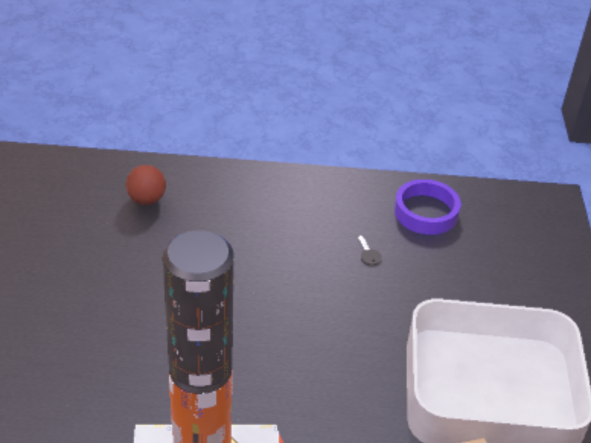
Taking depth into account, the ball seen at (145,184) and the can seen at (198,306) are 0.6 m apart.
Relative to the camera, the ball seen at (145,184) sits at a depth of 1.3 m.
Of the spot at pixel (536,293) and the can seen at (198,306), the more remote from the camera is the spot at pixel (536,293).
